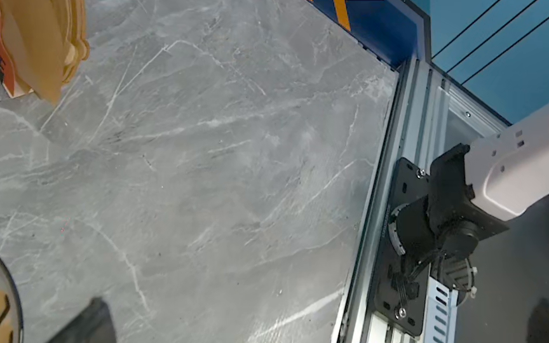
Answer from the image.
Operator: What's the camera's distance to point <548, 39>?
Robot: approx. 58.7 centimeters
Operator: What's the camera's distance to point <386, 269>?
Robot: approx. 50.3 centimeters
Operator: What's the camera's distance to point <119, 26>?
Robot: approx. 47.0 centimeters
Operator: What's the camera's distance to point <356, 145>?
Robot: approx. 56.3 centimeters
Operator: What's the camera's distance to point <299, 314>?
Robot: approx. 45.1 centimeters
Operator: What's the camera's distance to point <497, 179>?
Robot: approx. 38.0 centimeters
